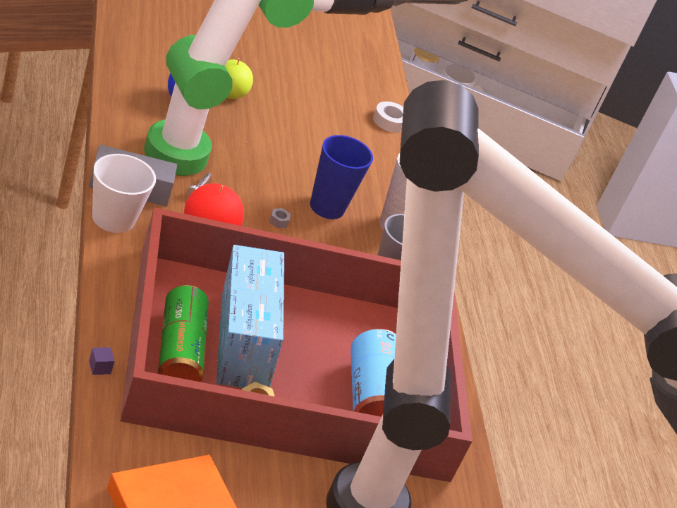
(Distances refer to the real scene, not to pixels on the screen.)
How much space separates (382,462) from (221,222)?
1.421 ft

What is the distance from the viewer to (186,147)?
2.00 m

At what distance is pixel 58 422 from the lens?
2714 mm

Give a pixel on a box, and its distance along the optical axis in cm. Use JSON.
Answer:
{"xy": [251, 317], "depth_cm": 170.2}

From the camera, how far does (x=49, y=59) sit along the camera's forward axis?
3.57 meters

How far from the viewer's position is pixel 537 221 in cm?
132.3

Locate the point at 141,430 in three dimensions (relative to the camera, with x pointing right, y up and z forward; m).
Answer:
(-0.225, -0.201, 1.647)

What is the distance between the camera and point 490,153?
4.295 ft

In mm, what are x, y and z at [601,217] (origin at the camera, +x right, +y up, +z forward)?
(683, 94, 3746)

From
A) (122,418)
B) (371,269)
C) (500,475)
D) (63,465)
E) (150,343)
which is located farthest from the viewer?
(500,475)

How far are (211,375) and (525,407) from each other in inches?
59.24

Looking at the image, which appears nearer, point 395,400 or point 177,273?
point 395,400

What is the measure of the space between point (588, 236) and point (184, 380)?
519 millimetres

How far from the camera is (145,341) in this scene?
164.7 cm

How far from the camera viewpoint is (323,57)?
235.5cm

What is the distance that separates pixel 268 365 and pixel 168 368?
11.9 cm

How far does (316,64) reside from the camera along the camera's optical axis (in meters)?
2.33

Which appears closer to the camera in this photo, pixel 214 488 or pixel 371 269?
pixel 214 488
